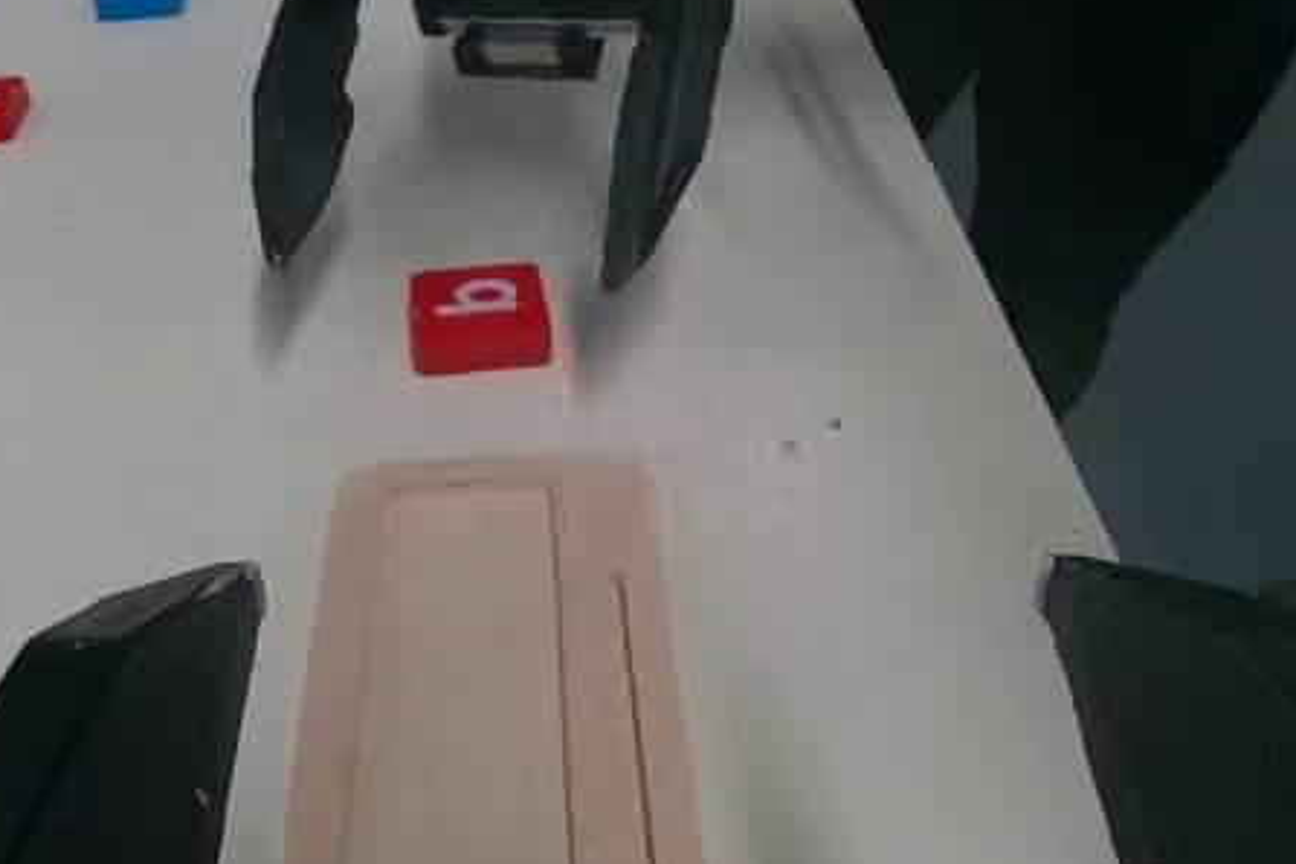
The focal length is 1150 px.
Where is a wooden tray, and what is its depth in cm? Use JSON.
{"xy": [494, 749], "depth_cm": 17.8}
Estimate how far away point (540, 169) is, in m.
0.325
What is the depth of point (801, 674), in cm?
19.3
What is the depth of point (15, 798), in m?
0.064
